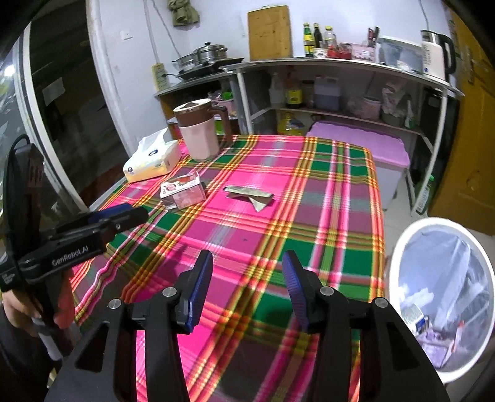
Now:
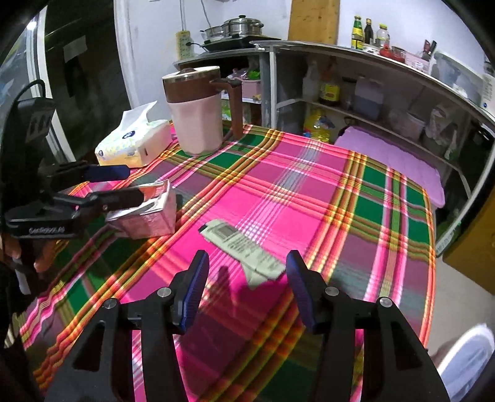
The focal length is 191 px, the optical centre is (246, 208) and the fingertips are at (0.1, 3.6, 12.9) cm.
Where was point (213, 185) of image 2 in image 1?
[222, 173]
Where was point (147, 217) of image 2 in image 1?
[190, 190]
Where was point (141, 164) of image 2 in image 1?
[166, 172]
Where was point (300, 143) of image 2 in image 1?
[272, 140]
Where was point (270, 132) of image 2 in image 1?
[250, 137]
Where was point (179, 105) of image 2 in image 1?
[189, 128]
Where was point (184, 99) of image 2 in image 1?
[192, 123]
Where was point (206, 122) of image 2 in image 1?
[208, 137]
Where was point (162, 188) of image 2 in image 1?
[193, 175]
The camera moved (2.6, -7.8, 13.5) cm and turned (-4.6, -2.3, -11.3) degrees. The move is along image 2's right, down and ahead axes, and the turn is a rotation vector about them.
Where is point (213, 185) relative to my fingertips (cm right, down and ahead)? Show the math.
Match in image 1: (222, 173)
Lens distortion: small
Without the rotation = (222, 173) rotated by (4.6, 2.3, 11.3) degrees = (238, 154)
Parallax in y = 154 - 185 = -31 px
Pixels from centre = 154 - 208 = -54 px
Depth = (focal length × move down - pixels from centre × move ahead) / parallax = (191 × (-7.8) - (-54) × 13.5) / (-31) = (-1489.8 - (-729)) / (-31) = -760.8 / (-31) = 24.5 cm
Right of the camera = (x - centre x) × depth / focal length = (213 - 246) × 24.5 / 191 = -4.2 cm
Down from the camera = (y - centre y) × depth / focal length = (185 - 208) × 24.5 / 191 = -3.0 cm
Offset = (right, down, depth) - fingertips = (-4.2, -3.0, 24.5) - (0.1, 3.6, 12.9) = (-4.3, -6.6, 11.6) cm
Is that point where the fingertips would close? no
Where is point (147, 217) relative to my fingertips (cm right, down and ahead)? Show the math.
Match in image 1: (190, 190)
Lens distortion: too large to triangulate
Depth ≈ 16.5 cm
Right of the camera ≈ -9.4 cm
Down from the camera ≈ 0.9 cm
Offset = (right, down, depth) - fingertips = (-9.4, 0.9, 16.5) - (0.1, 3.6, 12.9) = (-9.5, -2.7, 3.6) cm
Is that point where the fingertips would close? no
